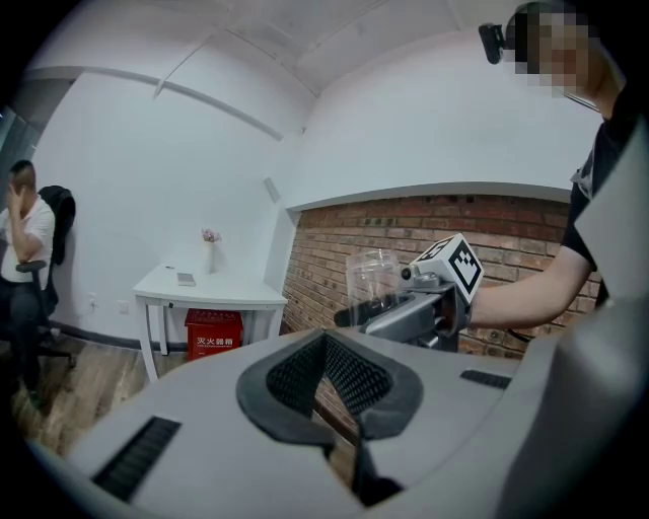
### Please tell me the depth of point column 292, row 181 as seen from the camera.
129.5 centimeters

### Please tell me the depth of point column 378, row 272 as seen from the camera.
14.3 centimeters

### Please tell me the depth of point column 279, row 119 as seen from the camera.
116.9 centimeters

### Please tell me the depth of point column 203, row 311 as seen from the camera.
82.7 centimeters

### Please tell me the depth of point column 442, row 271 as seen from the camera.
15.3 centimeters

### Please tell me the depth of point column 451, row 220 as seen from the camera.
53.7 centimeters

